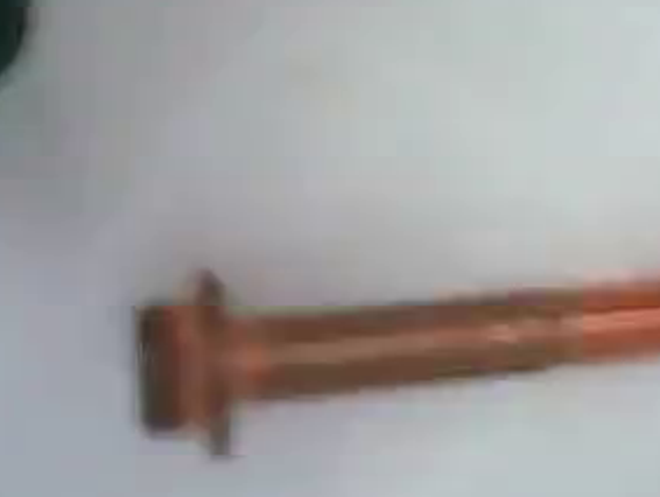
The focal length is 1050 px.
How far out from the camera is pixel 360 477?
132 mm

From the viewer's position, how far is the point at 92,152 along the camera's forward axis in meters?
0.124

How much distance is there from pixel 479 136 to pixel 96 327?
0.051m

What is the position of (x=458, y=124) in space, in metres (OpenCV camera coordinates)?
(0.015, -0.015, 0.124)

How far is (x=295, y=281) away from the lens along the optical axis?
0.128 meters

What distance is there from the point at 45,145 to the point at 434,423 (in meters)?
0.057

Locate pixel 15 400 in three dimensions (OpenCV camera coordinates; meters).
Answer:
(-0.037, 0.018, 0.130)

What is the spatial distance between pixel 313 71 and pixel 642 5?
0.039 meters

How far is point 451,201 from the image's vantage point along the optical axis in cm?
12.7

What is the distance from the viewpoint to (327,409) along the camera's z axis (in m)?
0.131

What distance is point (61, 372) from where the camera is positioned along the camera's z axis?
13.1cm

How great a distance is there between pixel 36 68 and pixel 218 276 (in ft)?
0.103

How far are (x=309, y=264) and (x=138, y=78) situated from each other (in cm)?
2.9

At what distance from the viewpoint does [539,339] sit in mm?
123

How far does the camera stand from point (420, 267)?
0.423ft

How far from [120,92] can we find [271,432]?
45 millimetres

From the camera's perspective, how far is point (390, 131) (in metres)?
0.124

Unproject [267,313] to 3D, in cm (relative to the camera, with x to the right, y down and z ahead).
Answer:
(-0.8, 0.8, 13.2)
